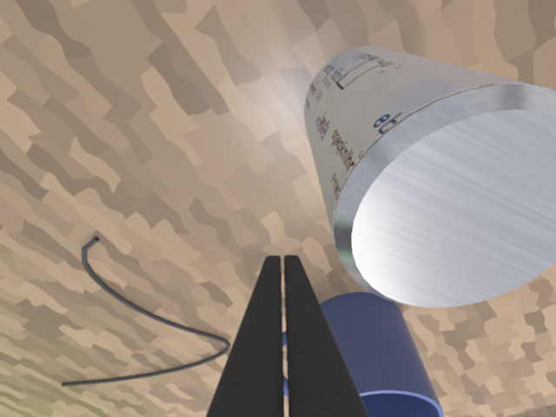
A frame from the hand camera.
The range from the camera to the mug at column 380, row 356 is 8.3in.
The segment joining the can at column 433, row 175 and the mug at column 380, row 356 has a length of 7.2in.
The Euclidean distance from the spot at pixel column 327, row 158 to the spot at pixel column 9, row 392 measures 18.7in.
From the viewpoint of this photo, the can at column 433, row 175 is 2.6in away.
